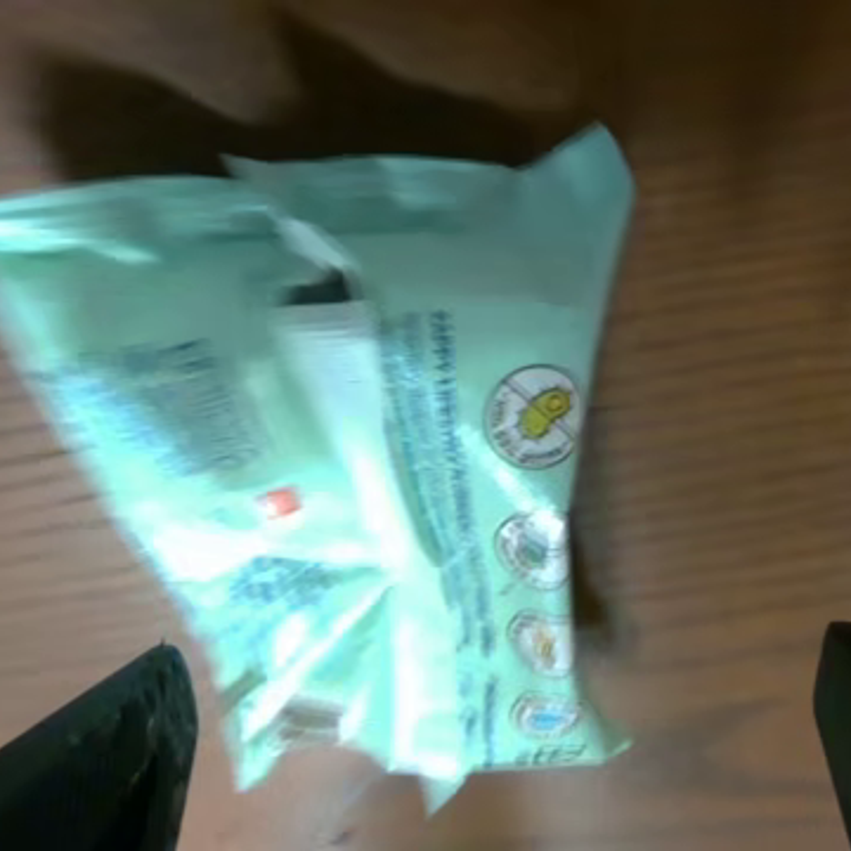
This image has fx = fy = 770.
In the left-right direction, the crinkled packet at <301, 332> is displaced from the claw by one inch to the left.
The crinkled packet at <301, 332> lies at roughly four inches from the camera.
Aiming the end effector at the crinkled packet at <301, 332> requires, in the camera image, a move up.
